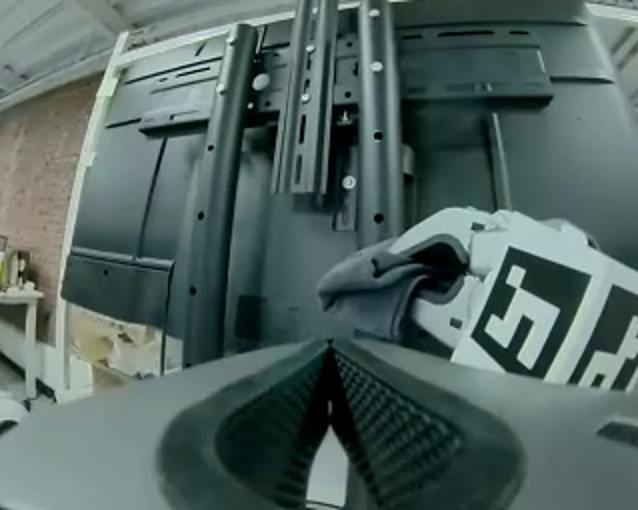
Query: Report the point-to-point distance between the spot at (x=205, y=23) and the spot at (x=569, y=201). In centimeters, please. Return JSON.
Result: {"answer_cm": 226.8}
Query: Depth-wise, how much farther is the spot at (x=169, y=109) than the spot at (x=569, y=201), in centimeters? Return JSON.
Result: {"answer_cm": 11.7}
Query: Where along the depth axis is the spot at (x=205, y=23), counting from the camera, in centimeters? Return JSON.
Result: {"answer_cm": 160.3}
Query: The spot at (x=143, y=277) nearer to the lens than the spot at (x=331, y=3)? Return JSON.
Result: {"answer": false}
Query: Please tell me the depth of the spot at (x=263, y=325) as seen from the camera. In centimeters, please. Return JSON.
Result: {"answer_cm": 40.5}
Query: For this image, determine the depth of the spot at (x=193, y=71). In centimeters, please. Return JSON.
Result: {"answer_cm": 44.6}
